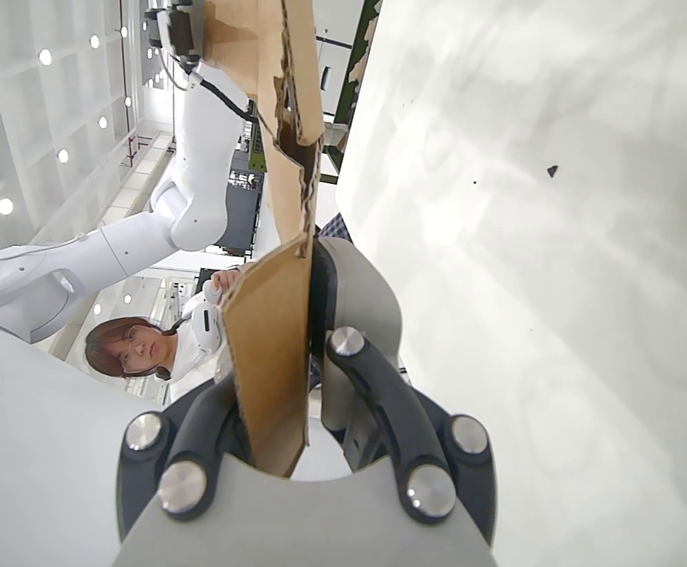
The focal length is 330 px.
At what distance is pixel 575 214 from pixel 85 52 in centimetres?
681.3

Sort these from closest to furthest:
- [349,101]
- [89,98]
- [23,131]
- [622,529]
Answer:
[622,529] → [349,101] → [23,131] → [89,98]

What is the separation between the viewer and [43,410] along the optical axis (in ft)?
1.004

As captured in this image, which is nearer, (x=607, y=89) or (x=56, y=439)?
(x=607, y=89)

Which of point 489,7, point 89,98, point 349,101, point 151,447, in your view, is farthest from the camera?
point 89,98

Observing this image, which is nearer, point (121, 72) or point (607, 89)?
point (607, 89)

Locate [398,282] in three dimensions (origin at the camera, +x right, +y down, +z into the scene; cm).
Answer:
(6.8, -0.2, 43.4)

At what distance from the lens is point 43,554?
258 mm

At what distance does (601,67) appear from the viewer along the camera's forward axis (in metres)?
0.187

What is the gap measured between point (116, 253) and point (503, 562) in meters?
0.572

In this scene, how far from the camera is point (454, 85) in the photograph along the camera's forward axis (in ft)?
1.071

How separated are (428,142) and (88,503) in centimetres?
51.2

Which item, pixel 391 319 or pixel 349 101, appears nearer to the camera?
pixel 391 319

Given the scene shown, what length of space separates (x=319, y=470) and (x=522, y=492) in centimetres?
25.9

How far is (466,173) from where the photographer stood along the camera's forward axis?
1.024 ft

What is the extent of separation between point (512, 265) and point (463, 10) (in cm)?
26.8

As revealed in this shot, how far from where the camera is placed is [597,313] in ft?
0.644

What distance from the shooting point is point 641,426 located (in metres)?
0.171

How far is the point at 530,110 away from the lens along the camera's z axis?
0.240 meters

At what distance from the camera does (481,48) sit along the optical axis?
289mm

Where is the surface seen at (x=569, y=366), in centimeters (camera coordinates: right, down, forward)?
(14.2, 5.3, 21.3)

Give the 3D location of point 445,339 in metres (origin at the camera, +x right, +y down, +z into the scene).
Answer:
(0.100, 0.056, 0.339)

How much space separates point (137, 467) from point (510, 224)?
0.276 metres
